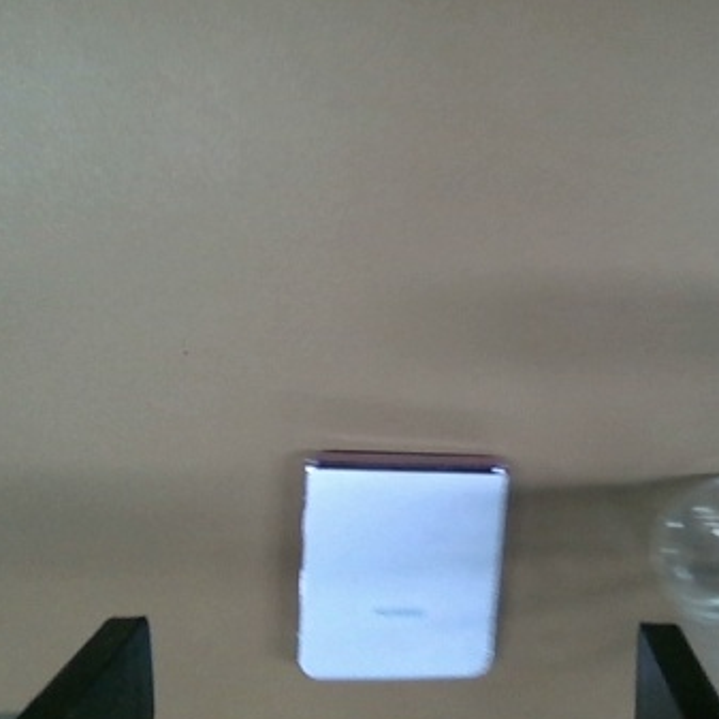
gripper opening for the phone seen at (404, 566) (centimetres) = 7.7
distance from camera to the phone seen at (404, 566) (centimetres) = 31.5
